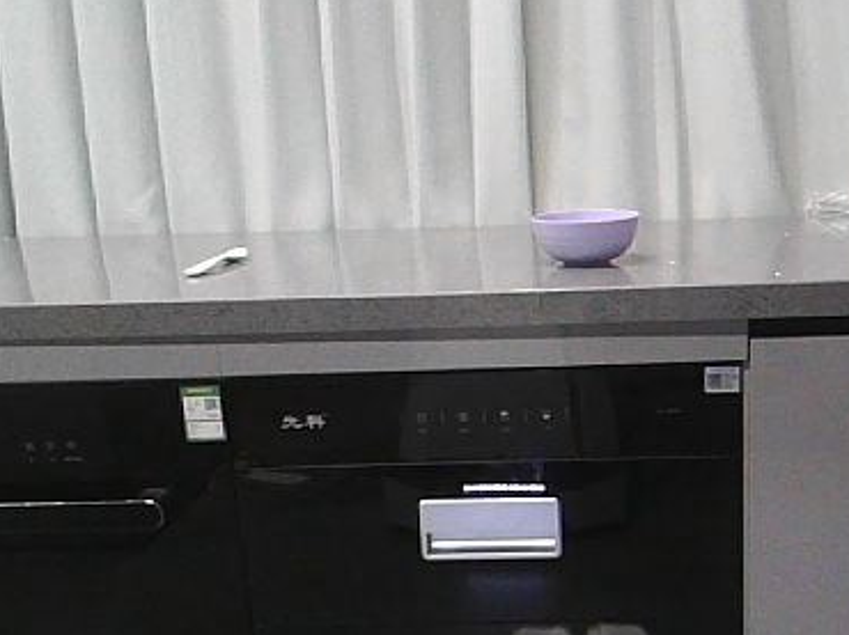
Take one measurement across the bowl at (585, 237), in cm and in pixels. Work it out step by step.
Actual span: about 11.3 cm
Edges: (535, 237), (632, 237)
Span in pixels = 632 - 535 = 97 px
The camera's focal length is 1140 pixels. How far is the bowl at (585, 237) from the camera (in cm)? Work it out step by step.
Distance = focal length * actual span / span in pixels = 1140 * 11.3 / 97 = 132.8 cm
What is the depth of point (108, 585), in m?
1.341
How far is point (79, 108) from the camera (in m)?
1.811
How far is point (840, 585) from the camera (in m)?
1.315
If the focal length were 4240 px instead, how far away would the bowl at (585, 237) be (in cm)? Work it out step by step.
Distance = focal length * actual span / span in pixels = 4240 * 11.3 / 97 = 493.9 cm
